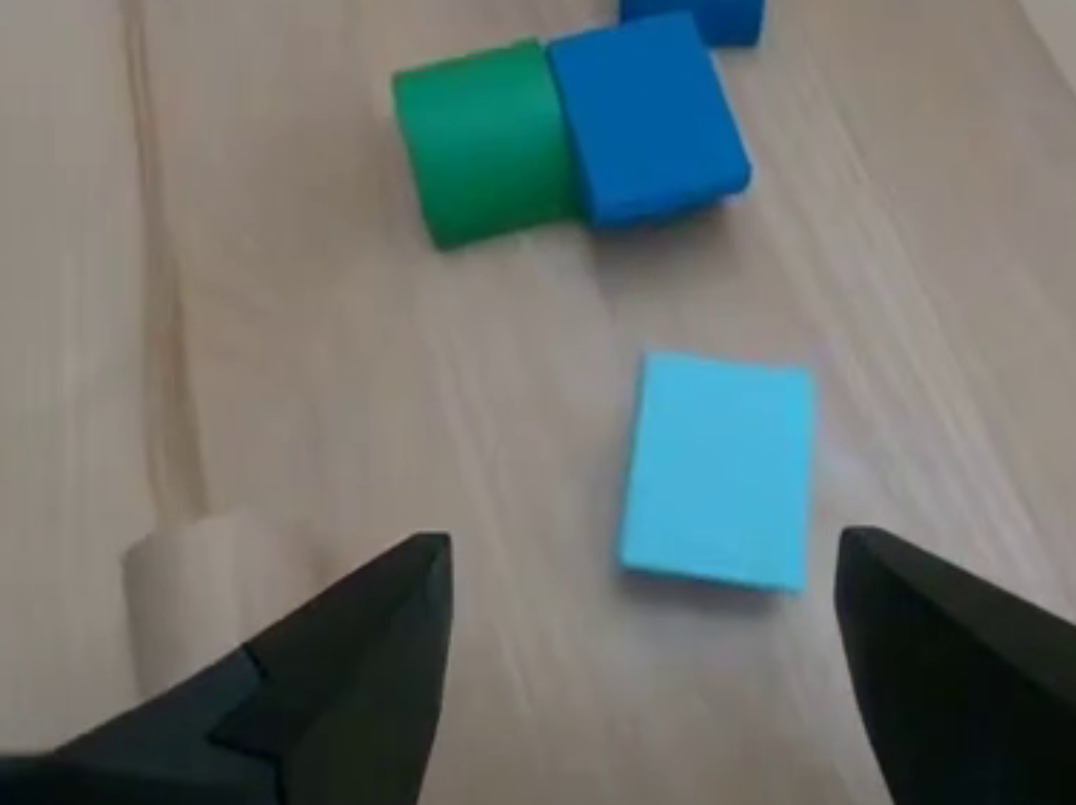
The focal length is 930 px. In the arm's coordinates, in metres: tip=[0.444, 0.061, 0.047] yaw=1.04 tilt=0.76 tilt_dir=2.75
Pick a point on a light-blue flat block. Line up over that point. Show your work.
Light-blue flat block: pixel (720, 472)
Going straight down, the gripper lands at: (665, 633)
Gap right in the image ~ 0.010 m
Gap up in the image ~ 0.022 m
Image right, in the arm's axes = (cos(yaw), sin(yaw)) = (cos(1.04), sin(1.04)) = (0.506, 0.862)
Image up, in the arm's axes = (-sin(yaw), cos(yaw)) = (-0.862, 0.506)
Move = gap right * image right + gap up * image up = 0.010 * (0.506, 0.862) + 0.022 * (-0.862, 0.506) = (-0.014, 0.020) m
Goal = tip + move = (0.444, 0.061) + (-0.014, 0.020) = (0.430, 0.081) m
Distance to move = sqrt((-0.014)**2 + 0.020**2) = 0.024 m
Lined up before the move (within 0.02 m)? 0.024 >= 0.02, so no
